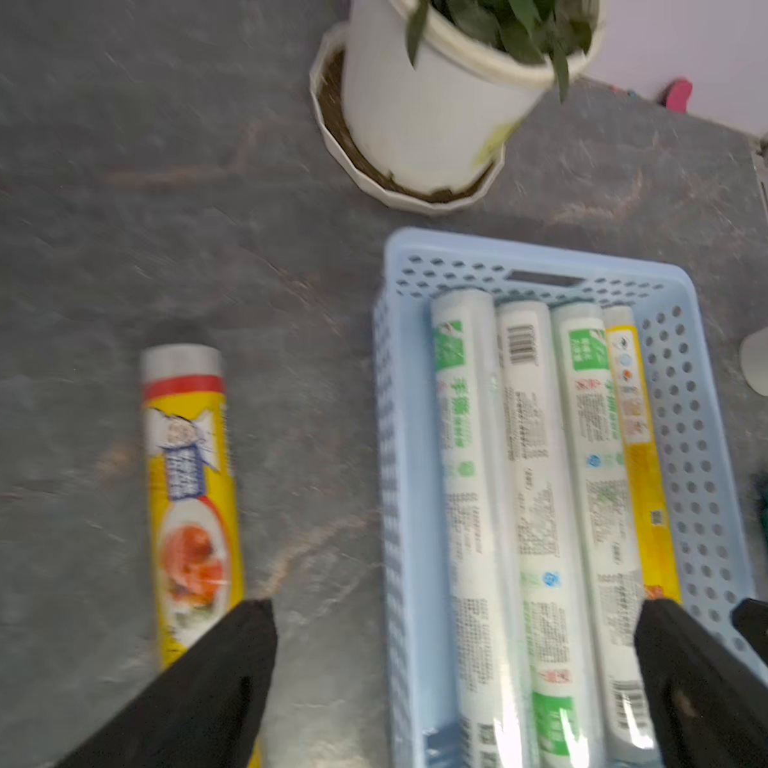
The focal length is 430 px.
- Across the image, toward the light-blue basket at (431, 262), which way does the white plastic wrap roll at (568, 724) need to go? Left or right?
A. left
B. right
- A. left
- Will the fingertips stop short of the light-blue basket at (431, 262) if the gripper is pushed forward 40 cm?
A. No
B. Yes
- A. No
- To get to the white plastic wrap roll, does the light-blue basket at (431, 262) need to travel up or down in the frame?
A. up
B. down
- B. down
